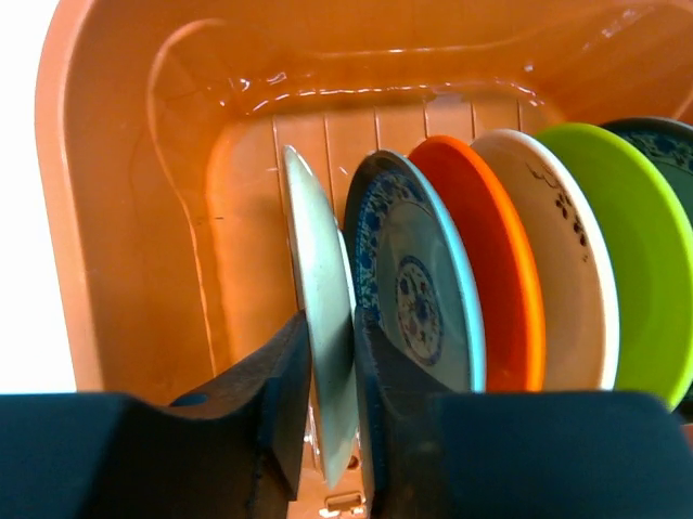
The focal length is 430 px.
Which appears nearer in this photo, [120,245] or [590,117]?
[120,245]

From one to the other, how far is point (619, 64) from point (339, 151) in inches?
6.08

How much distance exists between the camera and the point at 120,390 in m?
0.13

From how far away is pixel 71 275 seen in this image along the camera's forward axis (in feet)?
0.38

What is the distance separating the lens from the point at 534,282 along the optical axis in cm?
13.7

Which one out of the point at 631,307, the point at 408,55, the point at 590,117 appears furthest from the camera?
the point at 590,117

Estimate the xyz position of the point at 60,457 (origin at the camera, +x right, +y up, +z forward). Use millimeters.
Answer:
(-21, -15, 31)

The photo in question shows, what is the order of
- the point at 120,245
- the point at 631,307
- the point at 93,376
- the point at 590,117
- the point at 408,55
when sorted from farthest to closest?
1. the point at 590,117
2. the point at 408,55
3. the point at 631,307
4. the point at 120,245
5. the point at 93,376

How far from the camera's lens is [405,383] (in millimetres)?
83

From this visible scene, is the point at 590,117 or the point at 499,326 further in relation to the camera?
the point at 590,117

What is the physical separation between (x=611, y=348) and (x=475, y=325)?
46 mm

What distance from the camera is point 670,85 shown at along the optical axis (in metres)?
0.20

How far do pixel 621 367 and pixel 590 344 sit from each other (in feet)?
0.13

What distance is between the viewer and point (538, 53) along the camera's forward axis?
0.23 metres

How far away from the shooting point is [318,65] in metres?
0.23

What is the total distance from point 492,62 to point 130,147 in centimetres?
19.9

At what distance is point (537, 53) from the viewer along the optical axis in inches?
9.17

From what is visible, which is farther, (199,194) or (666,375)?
(199,194)

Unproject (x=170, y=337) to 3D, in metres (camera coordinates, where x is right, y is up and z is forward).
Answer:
(-0.071, -0.032, 0.172)

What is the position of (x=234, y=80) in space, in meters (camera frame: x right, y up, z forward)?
(-0.055, 0.089, 0.212)

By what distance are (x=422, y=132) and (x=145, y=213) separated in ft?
0.57

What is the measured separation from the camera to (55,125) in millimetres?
114

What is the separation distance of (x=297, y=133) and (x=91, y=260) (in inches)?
6.47
